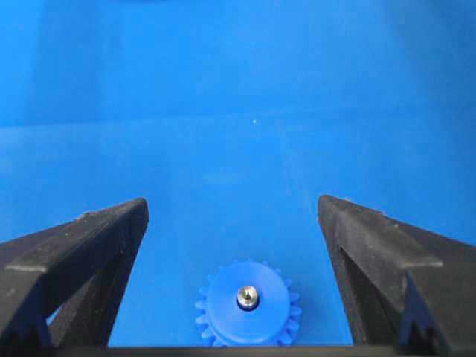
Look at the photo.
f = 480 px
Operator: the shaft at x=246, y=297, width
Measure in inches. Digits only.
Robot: 0.5
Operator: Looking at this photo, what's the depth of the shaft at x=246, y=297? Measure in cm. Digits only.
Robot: 27.6
